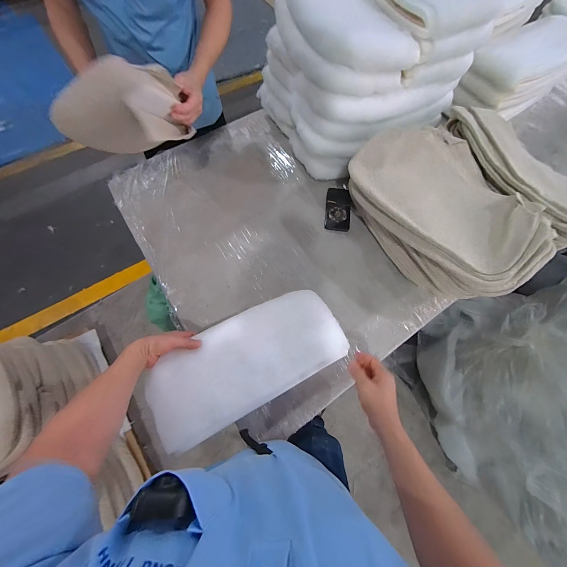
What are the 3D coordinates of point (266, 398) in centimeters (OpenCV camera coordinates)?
(-4.1, 26.9, 58.3)

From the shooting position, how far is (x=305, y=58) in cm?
64.1

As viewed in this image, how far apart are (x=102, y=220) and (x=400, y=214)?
1866 mm

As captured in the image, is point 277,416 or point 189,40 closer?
point 277,416

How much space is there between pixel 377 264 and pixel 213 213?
553 millimetres

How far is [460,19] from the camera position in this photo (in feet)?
1.872

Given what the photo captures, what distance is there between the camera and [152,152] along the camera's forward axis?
0.918 meters

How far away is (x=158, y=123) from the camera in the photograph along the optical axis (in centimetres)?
56.8

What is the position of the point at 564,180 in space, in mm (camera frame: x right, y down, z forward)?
(797, -291, 708)

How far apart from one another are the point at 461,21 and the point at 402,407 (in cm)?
146.4

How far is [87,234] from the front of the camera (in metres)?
1.667

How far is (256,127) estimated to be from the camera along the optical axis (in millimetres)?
974

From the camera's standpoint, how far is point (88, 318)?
1.463m

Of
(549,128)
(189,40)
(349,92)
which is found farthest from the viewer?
(549,128)

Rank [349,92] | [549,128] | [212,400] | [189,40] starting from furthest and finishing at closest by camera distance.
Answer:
[549,128] → [189,40] → [349,92] → [212,400]

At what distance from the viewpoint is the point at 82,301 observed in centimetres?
152.0

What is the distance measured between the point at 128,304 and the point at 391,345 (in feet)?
4.890

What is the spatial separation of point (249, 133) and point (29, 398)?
48.41 inches

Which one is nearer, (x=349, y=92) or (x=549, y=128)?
(x=349, y=92)

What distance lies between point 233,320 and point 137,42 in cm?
80.5

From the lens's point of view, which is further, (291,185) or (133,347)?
(291,185)

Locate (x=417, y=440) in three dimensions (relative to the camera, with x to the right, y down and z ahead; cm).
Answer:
(66.7, 78.2, 124.7)

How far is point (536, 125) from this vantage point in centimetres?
100.8
